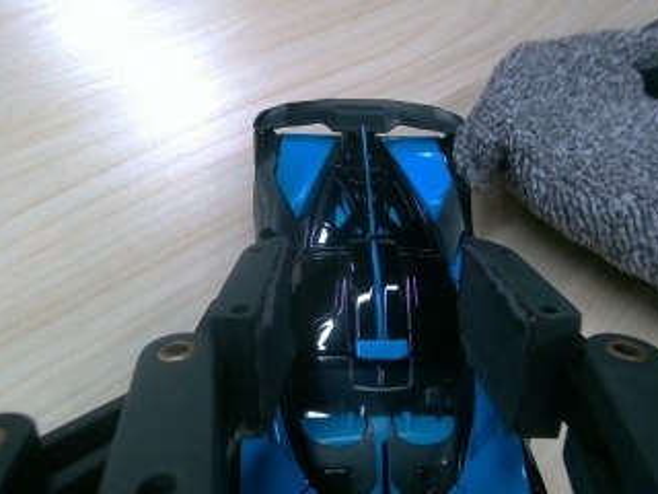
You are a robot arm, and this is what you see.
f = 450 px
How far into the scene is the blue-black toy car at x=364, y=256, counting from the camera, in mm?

About 94 mm.

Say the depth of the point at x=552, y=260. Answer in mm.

About 156 mm.

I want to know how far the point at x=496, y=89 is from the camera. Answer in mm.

About 152 mm.

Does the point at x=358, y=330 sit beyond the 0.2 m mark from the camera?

Nope.

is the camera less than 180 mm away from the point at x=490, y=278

Yep.

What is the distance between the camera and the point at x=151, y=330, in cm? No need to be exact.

About 13 cm.

